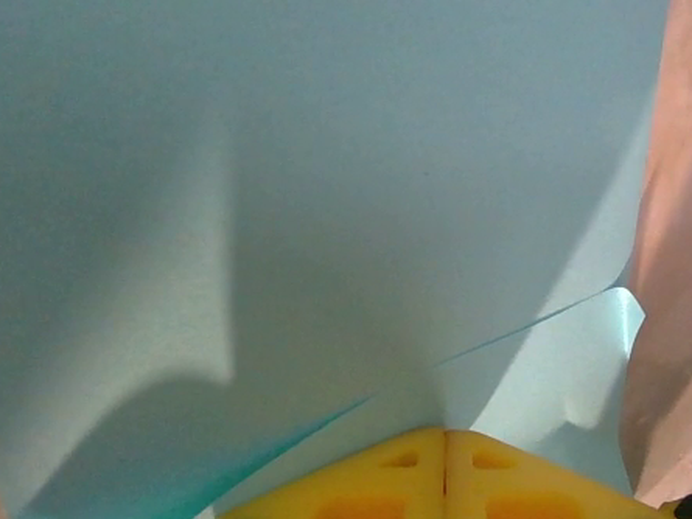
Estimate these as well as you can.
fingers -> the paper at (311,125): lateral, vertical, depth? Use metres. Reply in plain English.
The move that takes the tool tip to the paper at (311,125), in its own frame, is 0.014 m to the left, 0.055 m up and 0.007 m back.
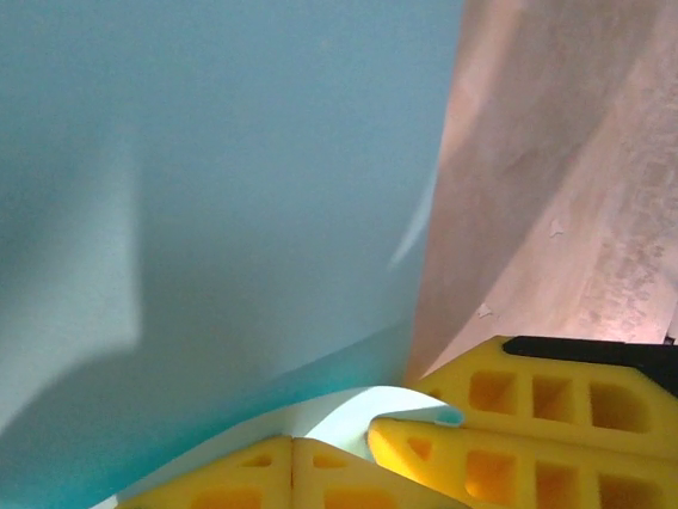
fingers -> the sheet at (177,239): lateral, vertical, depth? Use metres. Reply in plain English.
The move that takes the tool tip to the sheet at (177,239), in its own frame, is 0.017 m to the left, 0.049 m up and 0.005 m back.
